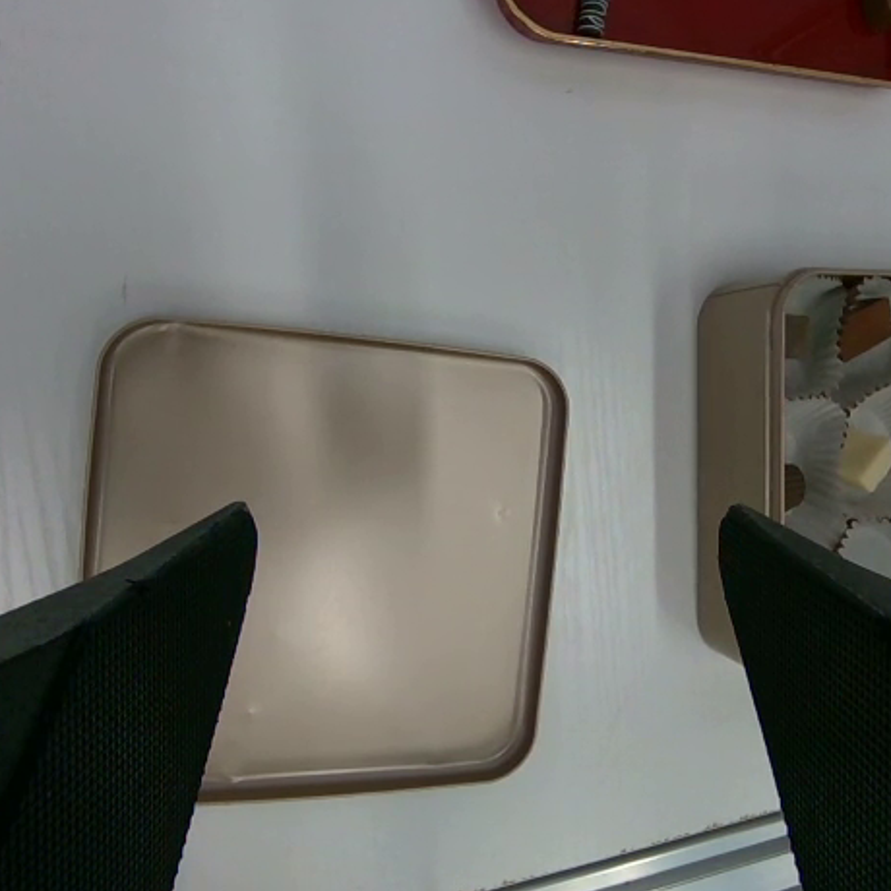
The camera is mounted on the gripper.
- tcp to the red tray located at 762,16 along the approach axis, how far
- 30.2 centimetres
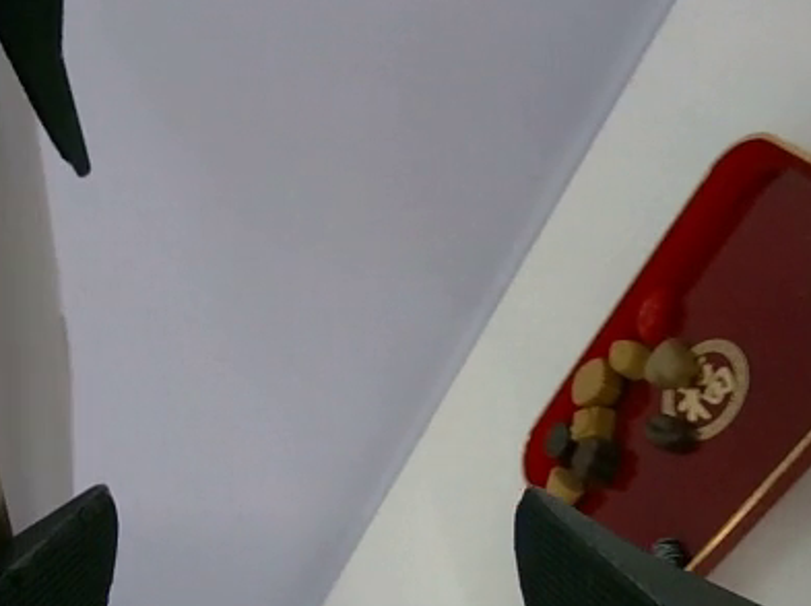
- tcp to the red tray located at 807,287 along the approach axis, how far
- 20.4 centimetres
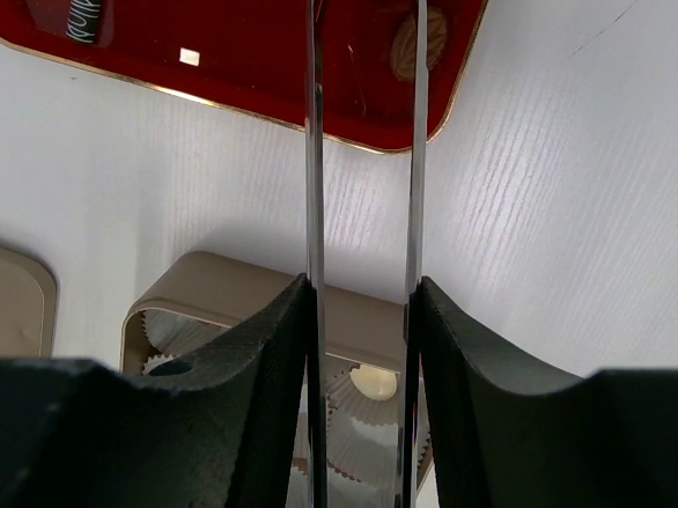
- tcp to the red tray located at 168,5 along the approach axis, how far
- 14.5 centimetres
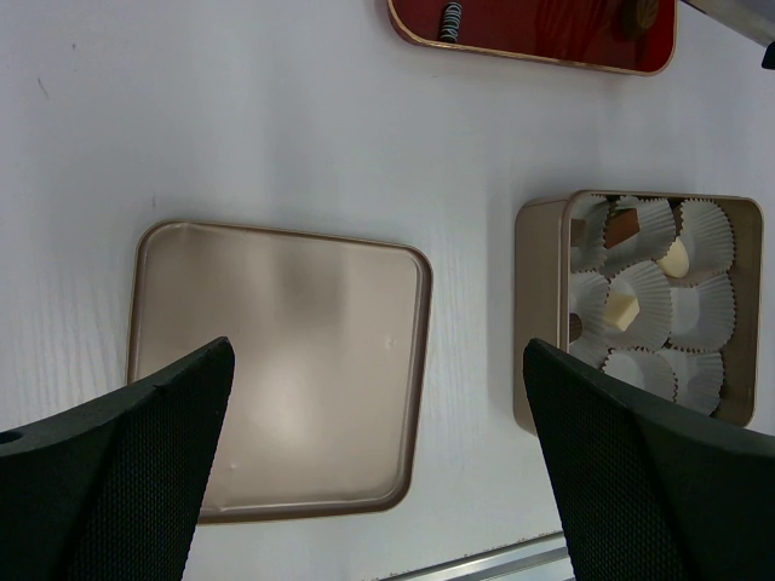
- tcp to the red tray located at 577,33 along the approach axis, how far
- 30.1 centimetres
